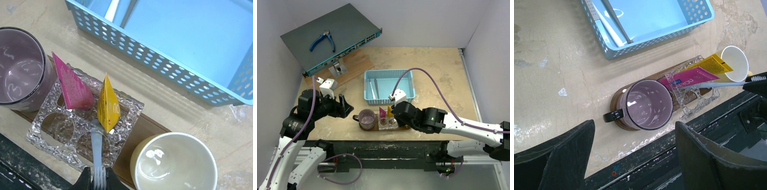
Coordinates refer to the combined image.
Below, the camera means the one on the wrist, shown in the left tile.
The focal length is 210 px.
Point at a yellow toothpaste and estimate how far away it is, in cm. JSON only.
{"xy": [107, 104], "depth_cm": 16.1}
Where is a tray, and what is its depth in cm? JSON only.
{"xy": [150, 126], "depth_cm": 30.9}
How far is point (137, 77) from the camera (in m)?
0.343
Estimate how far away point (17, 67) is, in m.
0.309
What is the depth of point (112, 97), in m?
0.166
